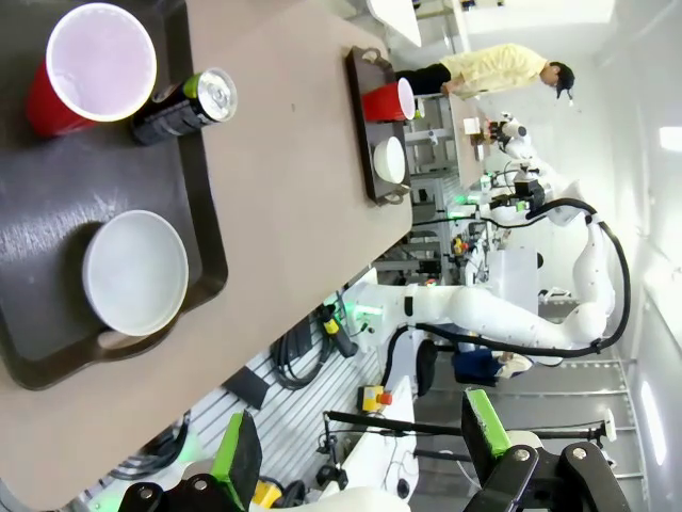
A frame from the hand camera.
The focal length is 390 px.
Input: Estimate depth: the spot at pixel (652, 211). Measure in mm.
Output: Approx. 2633 mm
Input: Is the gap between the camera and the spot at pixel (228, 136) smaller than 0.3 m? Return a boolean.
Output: False
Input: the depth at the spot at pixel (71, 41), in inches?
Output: Approx. 8.7 in
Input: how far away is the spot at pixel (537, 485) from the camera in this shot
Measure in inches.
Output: Approx. 3.1 in
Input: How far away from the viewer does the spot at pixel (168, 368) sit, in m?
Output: Approx. 0.431 m
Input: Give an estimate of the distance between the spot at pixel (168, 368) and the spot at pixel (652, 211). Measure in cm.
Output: Approx. 385.7 cm
